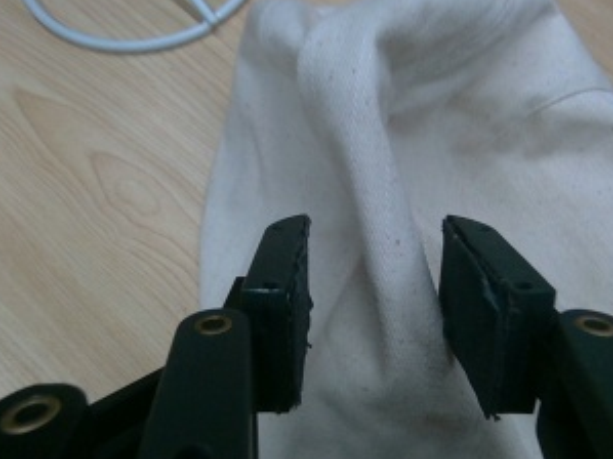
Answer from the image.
Comparing the point at (497, 380) with the cloth at (478, 109), the nearer to the camera is the point at (497, 380).
The distance between the camera and the point at (316, 429) comes out to 15.6 cm.
For the point at (495, 343) versus the point at (101, 361), the deeper object is the point at (101, 361).
In this image, the depth of the point at (70, 285) is roughly 19.6 cm.
Measured from the camera, the closer of the point at (13, 193) and the point at (201, 353) is the point at (201, 353).
